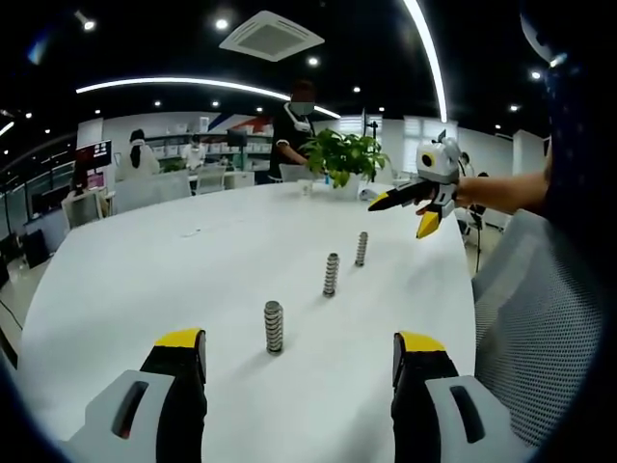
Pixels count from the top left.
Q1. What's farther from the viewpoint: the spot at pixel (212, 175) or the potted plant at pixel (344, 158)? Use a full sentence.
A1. Comparing how far the spot at pixel (212, 175) and the potted plant at pixel (344, 158) are from the camera, the farther is the spot at pixel (212, 175).

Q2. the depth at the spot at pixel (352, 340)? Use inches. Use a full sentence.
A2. Seen from the camera, the spot at pixel (352, 340) lies at a depth of 7.4 in.

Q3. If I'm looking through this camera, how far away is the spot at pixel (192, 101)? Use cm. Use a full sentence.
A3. The spot at pixel (192, 101) lies at roughly 332.5 cm from the camera.

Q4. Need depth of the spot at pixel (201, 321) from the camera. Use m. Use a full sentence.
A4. The distance between the lens and the spot at pixel (201, 321) is 0.196 m.

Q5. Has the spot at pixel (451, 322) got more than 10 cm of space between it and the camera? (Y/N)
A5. Y

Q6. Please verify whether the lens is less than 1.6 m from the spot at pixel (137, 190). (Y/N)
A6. Y

